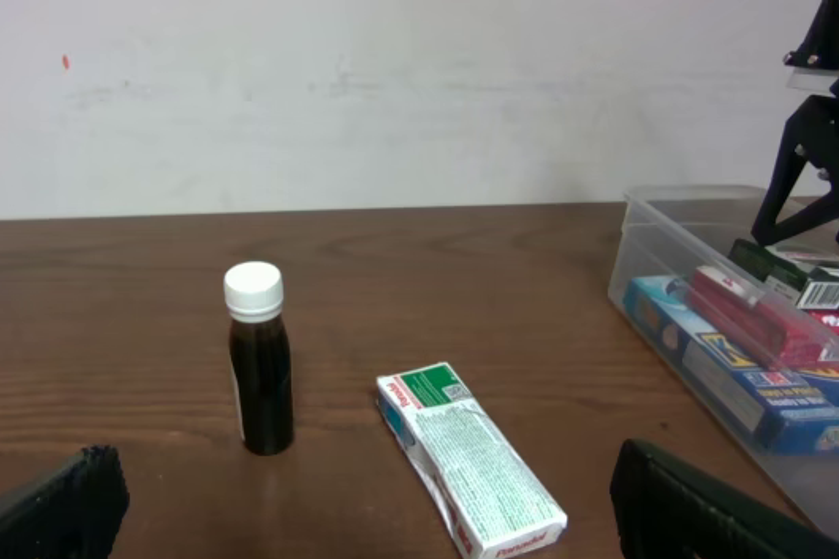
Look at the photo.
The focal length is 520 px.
From the camera's view, if the gripper moved a little leftward, would the space between it and the small dark bottle @ column 252, row 282 get larger or smaller?
(A) smaller
(B) larger
(A)
Which side should I shove the container @ column 790, row 422 from, left or right, so it slides out of the frame across the closer side edge?
(A) right
(B) left
(B)
In a 180-degree rotated copy of this photo, is the gripper to the right of the small dark bottle @ column 252, row 282?
(A) no
(B) yes
(A)
